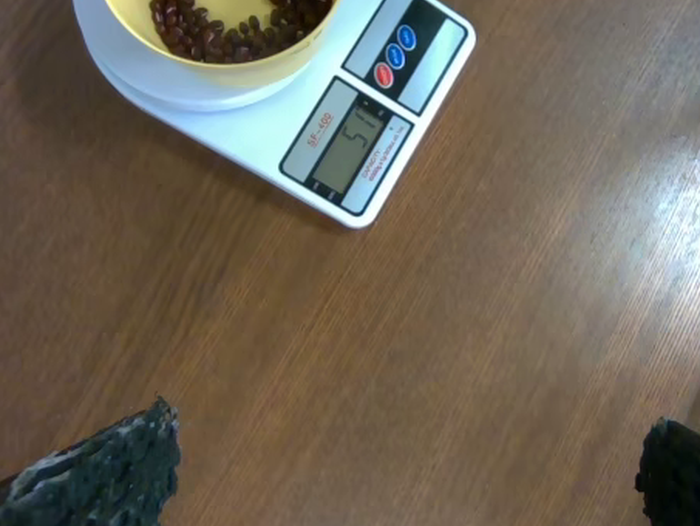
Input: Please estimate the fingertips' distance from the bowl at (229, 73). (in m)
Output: 0.219 meters
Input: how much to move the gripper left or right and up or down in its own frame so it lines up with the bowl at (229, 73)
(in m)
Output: Left 0.093 meters, then up 0.049 meters
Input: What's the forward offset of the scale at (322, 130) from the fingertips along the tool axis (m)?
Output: 0.230 meters
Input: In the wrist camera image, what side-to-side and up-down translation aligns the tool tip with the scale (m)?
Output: Left 0.057 meters, then up 0.013 meters
